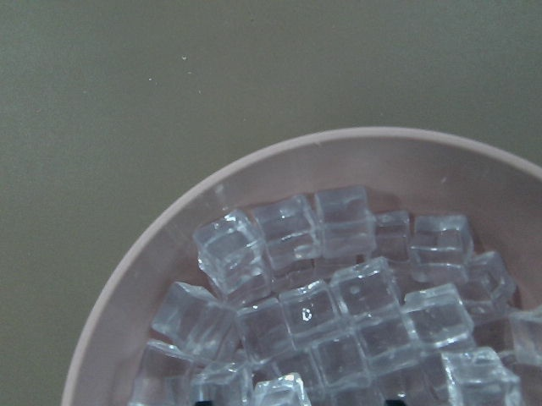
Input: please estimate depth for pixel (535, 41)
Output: 23.2 cm, roughly.
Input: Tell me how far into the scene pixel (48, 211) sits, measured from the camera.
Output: Somewhere near 24.0 cm.
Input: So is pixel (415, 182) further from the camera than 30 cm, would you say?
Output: no
